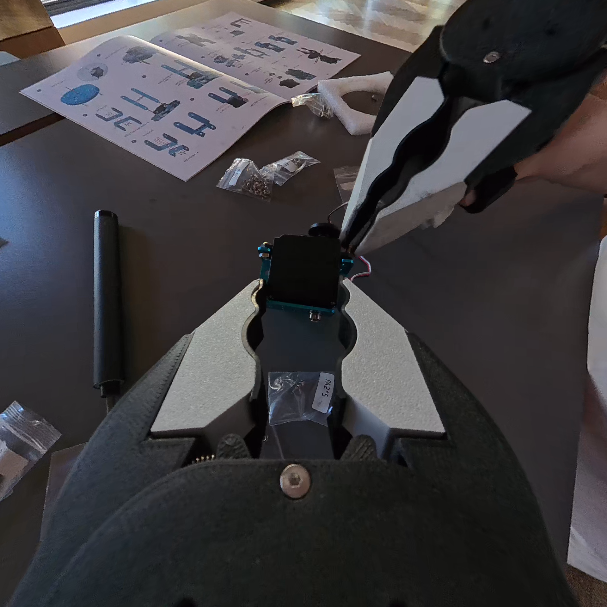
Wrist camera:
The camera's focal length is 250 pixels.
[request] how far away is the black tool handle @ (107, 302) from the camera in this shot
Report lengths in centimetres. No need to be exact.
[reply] Approx. 18 cm.
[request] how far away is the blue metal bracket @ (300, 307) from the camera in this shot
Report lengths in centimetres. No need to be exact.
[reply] Approx. 14 cm.
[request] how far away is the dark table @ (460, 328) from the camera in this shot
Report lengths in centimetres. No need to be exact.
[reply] Approx. 21 cm.
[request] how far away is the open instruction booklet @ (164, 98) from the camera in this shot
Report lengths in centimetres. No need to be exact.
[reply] Approx. 32 cm.
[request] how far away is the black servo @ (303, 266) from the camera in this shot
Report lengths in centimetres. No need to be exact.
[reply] Approx. 15 cm.
